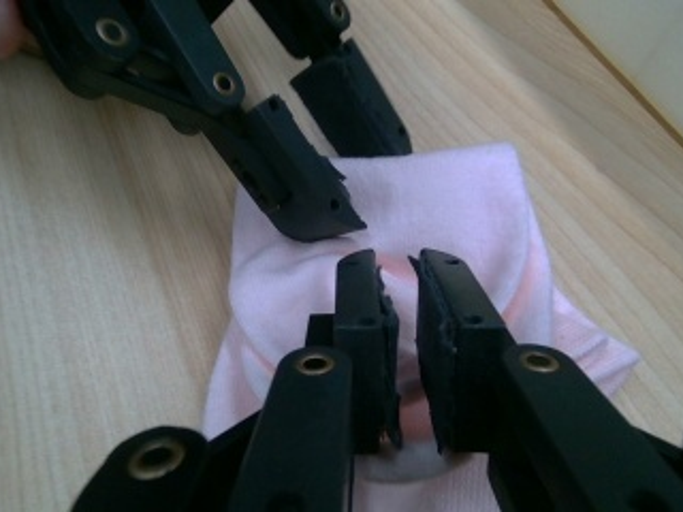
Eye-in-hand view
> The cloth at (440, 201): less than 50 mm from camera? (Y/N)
N
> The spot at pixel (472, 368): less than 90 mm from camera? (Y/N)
Y
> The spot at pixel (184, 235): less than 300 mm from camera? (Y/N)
Y
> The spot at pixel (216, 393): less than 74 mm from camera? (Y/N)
N
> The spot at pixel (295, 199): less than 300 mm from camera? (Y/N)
Y
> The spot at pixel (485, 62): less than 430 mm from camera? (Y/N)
Y
